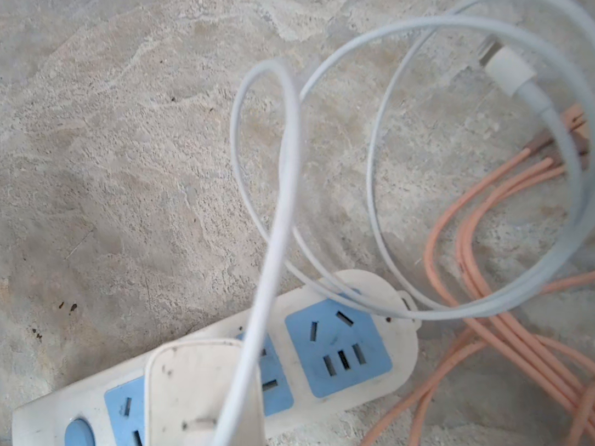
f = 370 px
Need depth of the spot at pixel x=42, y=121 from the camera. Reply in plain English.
The distance between the lens and the spot at pixel x=42, y=121 is 8.7in.
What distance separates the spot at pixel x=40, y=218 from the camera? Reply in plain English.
The spot at pixel x=40, y=218 has a depth from the camera of 8.0in.
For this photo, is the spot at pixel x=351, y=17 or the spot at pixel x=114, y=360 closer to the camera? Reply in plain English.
Of the spot at pixel x=351, y=17 and the spot at pixel x=114, y=360, the camera is closer to the spot at pixel x=114, y=360.
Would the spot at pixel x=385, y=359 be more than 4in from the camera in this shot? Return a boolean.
true
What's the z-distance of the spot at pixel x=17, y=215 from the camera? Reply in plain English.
The estimated depth of the spot at pixel x=17, y=215 from the camera is 8.0in.
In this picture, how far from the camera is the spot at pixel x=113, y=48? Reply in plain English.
The photo places the spot at pixel x=113, y=48 at a depth of 9.2in.
